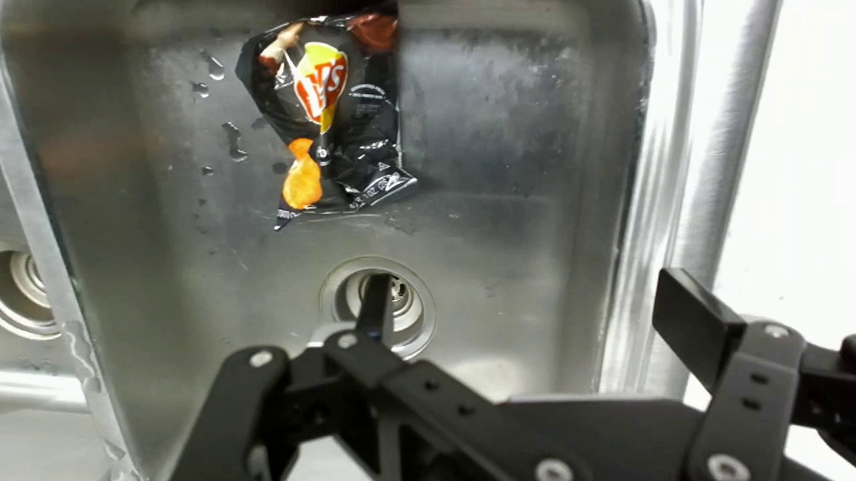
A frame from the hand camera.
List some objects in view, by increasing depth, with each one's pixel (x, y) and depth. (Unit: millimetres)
- black chip bag: [327, 86], 339 mm
- stainless steel sink: [546, 141], 376 mm
- stainless steel sink: [47, 431], 519 mm

